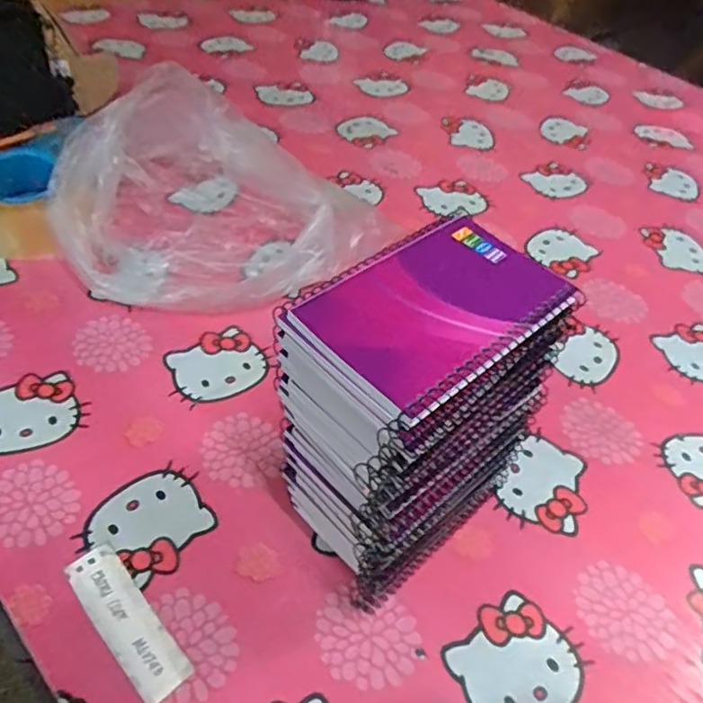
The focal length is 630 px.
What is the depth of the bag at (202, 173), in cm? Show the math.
Edges: (97, 111), (327, 280)
Actual span ≈ 28.4 cm
Span in the image = sqrt((327 - 97)^2 + (280 - 111)^2) = 285 px
Depth = focal length * actual span / span in the image = 630 * 28.4 / 285 = 62.8 cm
